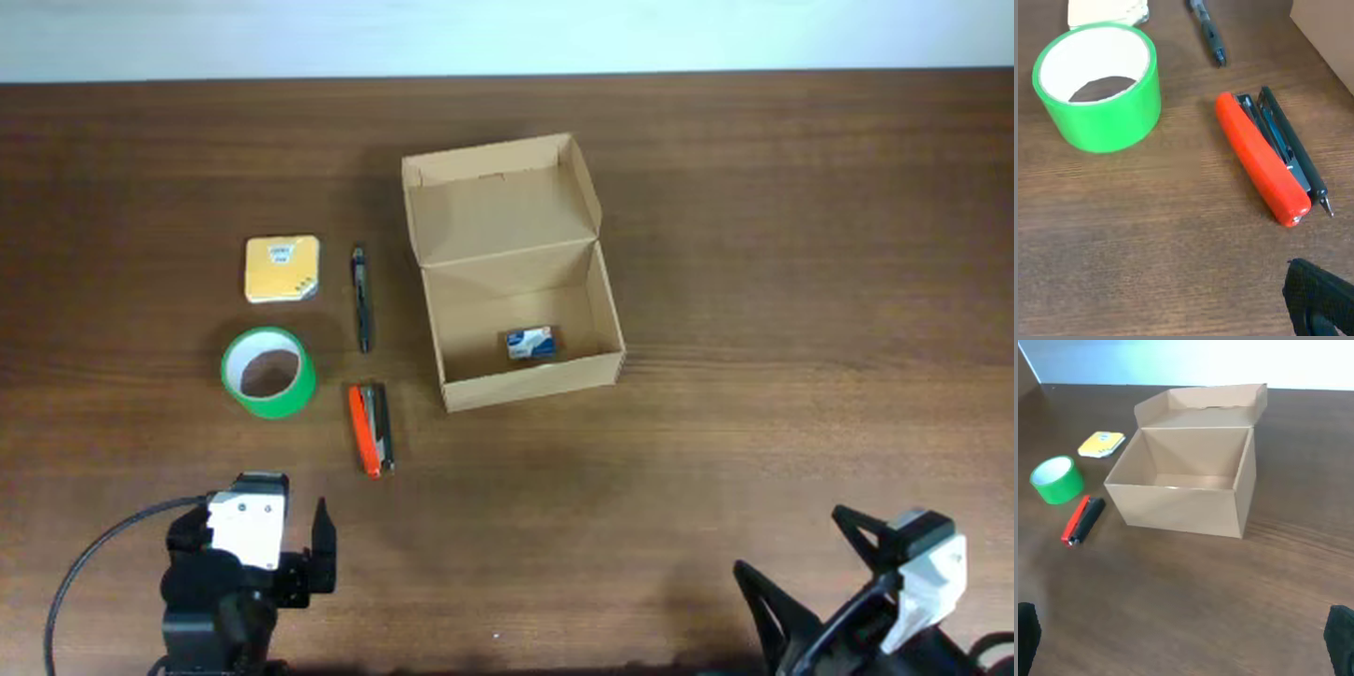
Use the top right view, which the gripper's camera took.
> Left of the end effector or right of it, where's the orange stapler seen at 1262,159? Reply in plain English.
To grasp the orange stapler seen at 1262,159, the jaws have to slide right.
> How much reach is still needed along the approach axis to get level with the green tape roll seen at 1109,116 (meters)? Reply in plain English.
In the pointing direction, the distance still to close between the jaws and the green tape roll seen at 1109,116 is 0.122 meters.
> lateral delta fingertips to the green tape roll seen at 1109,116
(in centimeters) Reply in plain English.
The side-to-side move that centers the gripper on the green tape roll seen at 1109,116 is 2.1 centimeters left.
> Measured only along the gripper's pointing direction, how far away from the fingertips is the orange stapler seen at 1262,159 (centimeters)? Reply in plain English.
Along the tool axis, the orange stapler seen at 1262,159 sits beyond the tool tip by 10.4 centimeters.
